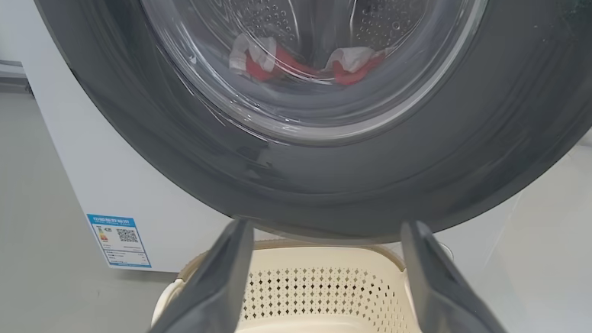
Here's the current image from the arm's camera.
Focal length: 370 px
I'd like to know which is nearer the camera: the spot at [399, 285] or the spot at [464, 30].
=> the spot at [464, 30]
Do you think the clothes at [297, 65] or the spot at [60, 52] is closer to the camera?
=> the spot at [60, 52]
Quick one: the spot at [208, 197] nearer the lens than the spot at [123, 317]? Reply YES or NO.
=> YES
From the camera's point of view, is the spot at [42, 242] more than 140 centimetres away? Reply YES or NO.
=> NO
Work out how far the spot at [381, 326] is from the camera's viewpoint.
=> ~50.0 centimetres
